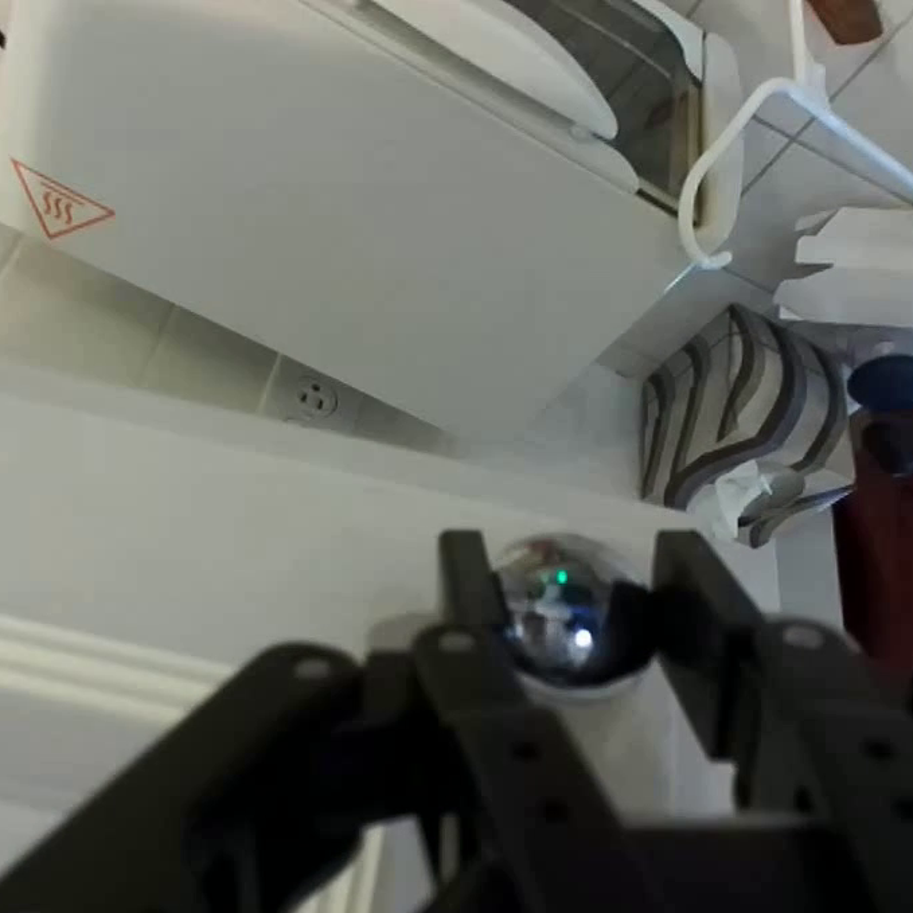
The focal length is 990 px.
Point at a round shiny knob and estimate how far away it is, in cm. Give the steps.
Position in the image: (560, 569)
Edges: (548, 536), (595, 696)
Size in the image = √((595 - 548)² + (696 - 536)²) = 167 px
Actual size ≈ 3.0 cm
Distance from the camera = focal length × actual size / size in the image = 990 × 3.0 / 167 = 17.8 cm
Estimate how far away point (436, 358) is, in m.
0.60
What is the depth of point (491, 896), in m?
0.08
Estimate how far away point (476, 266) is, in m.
0.54
